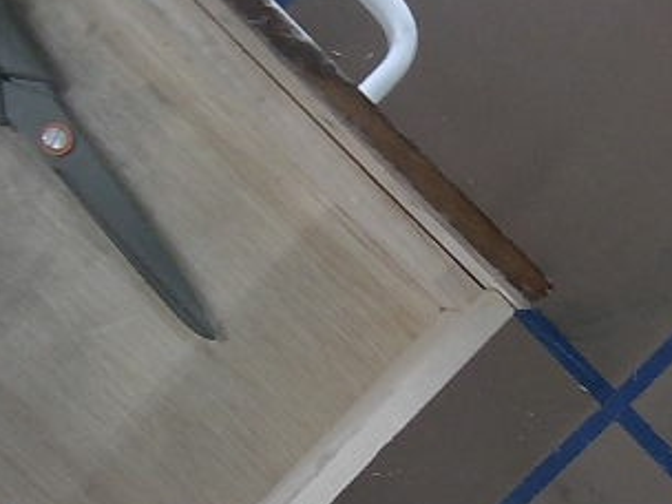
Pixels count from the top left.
What's the distance to the surface at (40, 449) from the camera position? A rough figure will do.
34 cm
In this photo, does the surface at (615, 341) lie less than 20 cm from the point the shot was taken from? (yes/no)
no
How much deeper does the surface at (602, 401) sit in the image than the surface at (233, 193)? A rough figure will do.
13 cm
Along the viewing direction, how far away is the surface at (416, 131)? A rough figure will do.
47 cm
Report the depth value at the surface at (381, 3). A rough figure will do.
32 cm
distance camera the surface at (76, 361)
A rough figure will do.
34 cm
How far apart are the surface at (602, 401) and the surface at (40, 449) in real space, point to point? A rough figure will do.
26 cm
If I drew a straight line from the surface at (615, 341) to the surface at (233, 193), how long would it be? A rough figure will do.
22 cm
